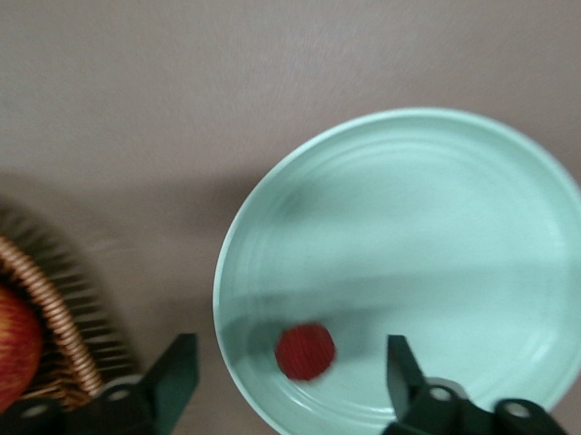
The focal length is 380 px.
Left or right of the gripper: the apple at column 21, row 329? Tell me briefly.
Answer:
Left, I think.
How far is the pale mint-green plate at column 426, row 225 from the end effector fingertips? Tell me briefly.
Answer:
Close to 94 millimetres.
Estimate how much forward motion is left before the fingertips come level with the apple at column 21, row 329. Tell me briefly.
Answer:
Estimated 13 millimetres.
